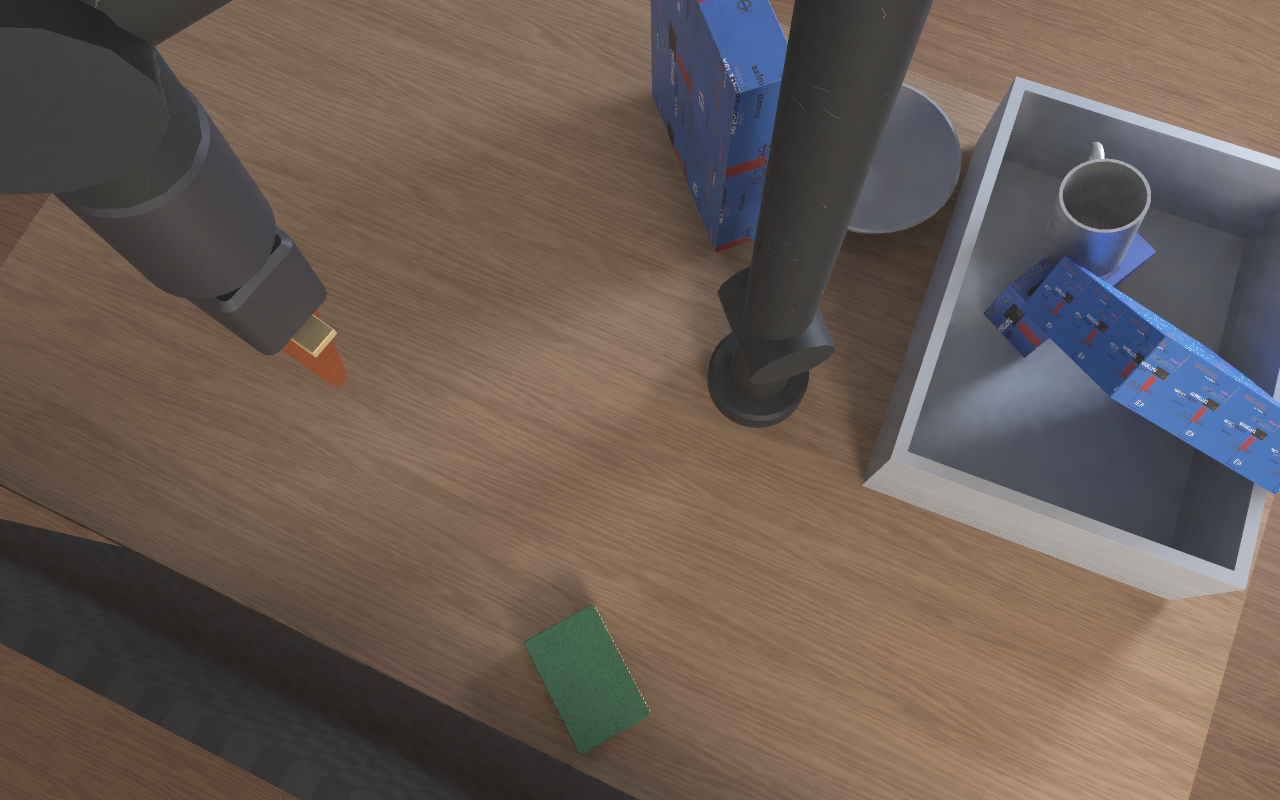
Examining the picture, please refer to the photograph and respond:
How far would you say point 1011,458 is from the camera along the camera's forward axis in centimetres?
92.6

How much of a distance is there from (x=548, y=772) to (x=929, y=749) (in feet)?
1.787

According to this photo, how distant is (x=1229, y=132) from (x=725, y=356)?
64.71 inches

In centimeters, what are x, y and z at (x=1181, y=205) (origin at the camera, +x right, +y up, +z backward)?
(55.3, 19.9, -97.3)

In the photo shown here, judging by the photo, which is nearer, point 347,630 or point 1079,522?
point 1079,522

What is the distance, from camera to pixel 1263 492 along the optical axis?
2.608 feet

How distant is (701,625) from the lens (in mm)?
891

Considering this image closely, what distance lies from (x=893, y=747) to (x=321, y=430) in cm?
62.2

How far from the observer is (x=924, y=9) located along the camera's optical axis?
386 mm

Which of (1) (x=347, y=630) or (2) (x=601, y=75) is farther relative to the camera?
(2) (x=601, y=75)

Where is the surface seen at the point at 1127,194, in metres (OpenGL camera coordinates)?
(0.435, 0.183, -0.849)

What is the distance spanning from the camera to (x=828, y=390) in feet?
3.122

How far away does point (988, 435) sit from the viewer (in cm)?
93.3

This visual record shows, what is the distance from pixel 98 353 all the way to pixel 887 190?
83.6 centimetres

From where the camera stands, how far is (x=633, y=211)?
3.313 feet

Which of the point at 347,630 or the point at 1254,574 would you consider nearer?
the point at 347,630

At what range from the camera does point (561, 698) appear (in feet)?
2.785

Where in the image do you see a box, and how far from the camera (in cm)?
(719, 103), 77.8 cm
